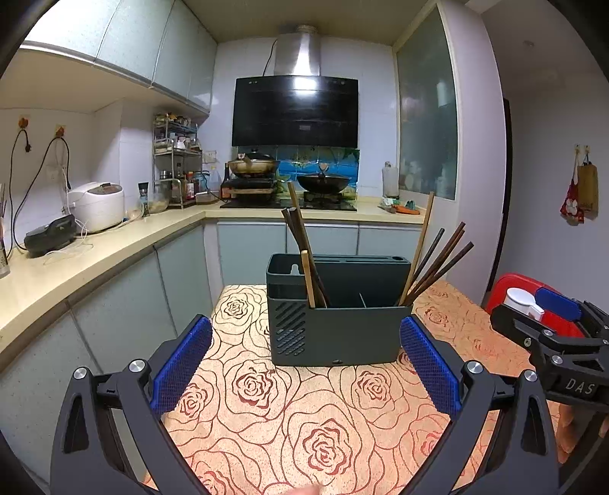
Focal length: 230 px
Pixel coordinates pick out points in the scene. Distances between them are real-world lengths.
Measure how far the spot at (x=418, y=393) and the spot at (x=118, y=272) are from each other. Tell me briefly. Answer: Around 765 millimetres, point to point.
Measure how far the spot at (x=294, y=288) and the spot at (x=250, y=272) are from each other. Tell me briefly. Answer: Around 981 millimetres, point to point.
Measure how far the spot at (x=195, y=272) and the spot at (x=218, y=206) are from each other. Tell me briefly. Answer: Around 421 millimetres, point to point.
